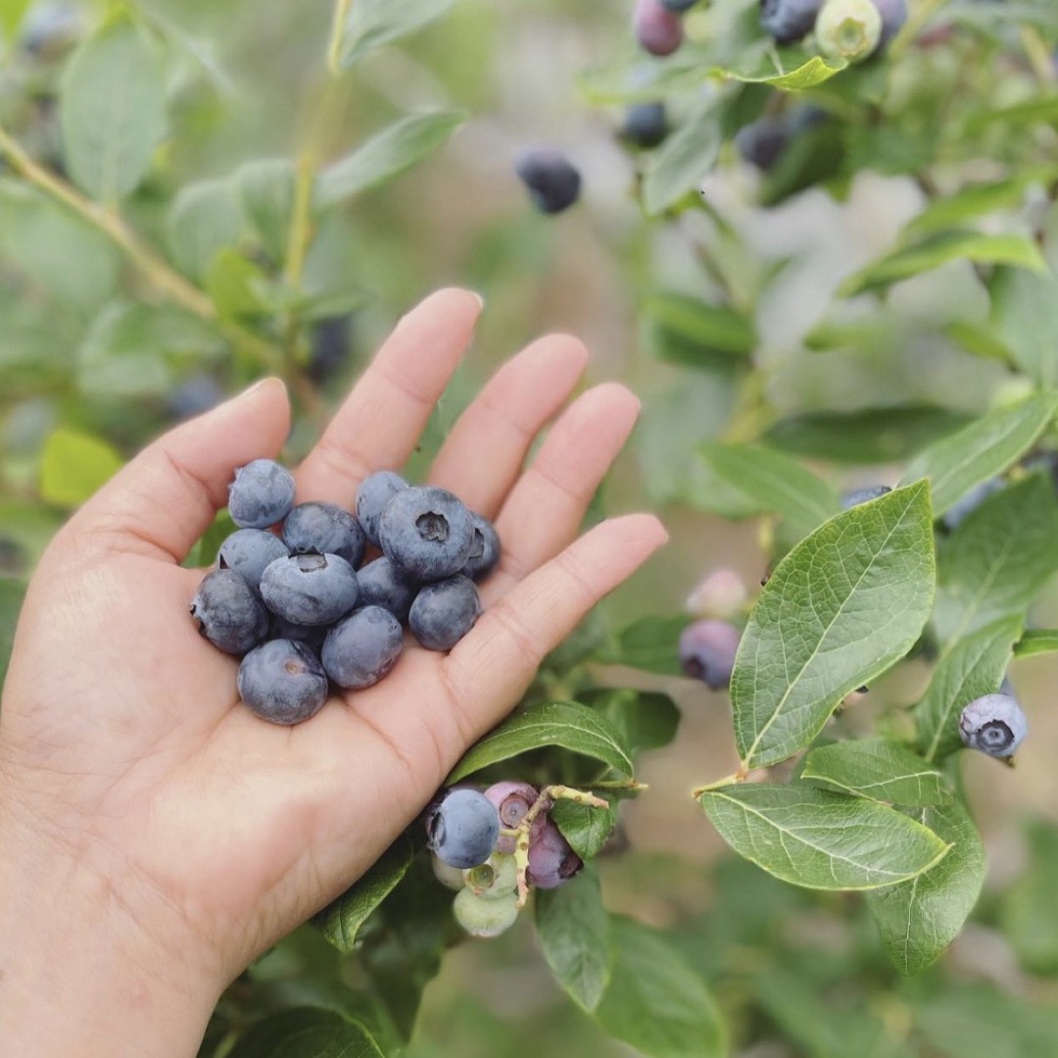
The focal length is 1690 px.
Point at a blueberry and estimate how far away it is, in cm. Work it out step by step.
Position in the image: (310, 589)
Edges: (262, 587), (356, 590)
Span in the image = sqrt((356 - 262)^2 + (590 - 587)^2) = 94 px
True span ≈ 1.8 cm
Depth = focal length * true span / span in the image = 1690 * 1.8 / 94 = 32.4 cm
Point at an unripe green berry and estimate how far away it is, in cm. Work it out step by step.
Position in the image: (485, 913)
Edges: (452, 909), (517, 916)
Span in the image = sqrt((517 - 452)^2 + (916 - 909)^2) = 65 px
True span ≈ 1.2 cm
Depth = focal length * true span / span in the image = 1690 * 1.2 / 65 = 31.2 cm
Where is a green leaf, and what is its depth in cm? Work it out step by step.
Position in the image: (831, 621)
Edges: (740, 756), (928, 488)
Span in the image = sqrt((928 - 740)^2 + (756 - 488)^2) = 327 px
True span ≈ 5.6 cm
Depth = focal length * true span / span in the image = 1690 * 5.6 / 327 = 28.9 cm
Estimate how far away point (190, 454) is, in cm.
34.3
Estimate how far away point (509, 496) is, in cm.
36.6
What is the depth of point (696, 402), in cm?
44.1
